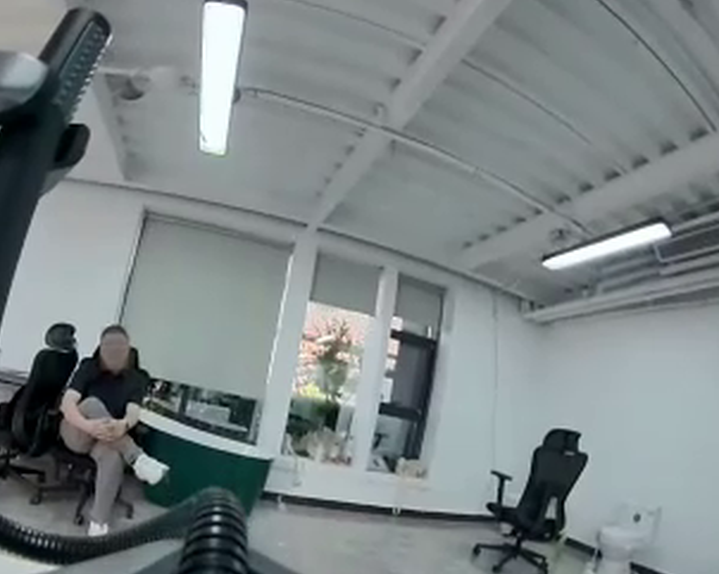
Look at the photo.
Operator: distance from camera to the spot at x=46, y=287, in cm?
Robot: 241.9 cm.
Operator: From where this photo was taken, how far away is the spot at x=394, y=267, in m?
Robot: 4.048 m.
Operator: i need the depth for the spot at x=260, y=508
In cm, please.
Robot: 255.5 cm.
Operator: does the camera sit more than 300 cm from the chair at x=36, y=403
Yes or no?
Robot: No.
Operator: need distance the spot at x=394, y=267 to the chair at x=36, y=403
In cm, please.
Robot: 351.7 cm.
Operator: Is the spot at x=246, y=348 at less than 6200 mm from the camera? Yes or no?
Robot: Yes.
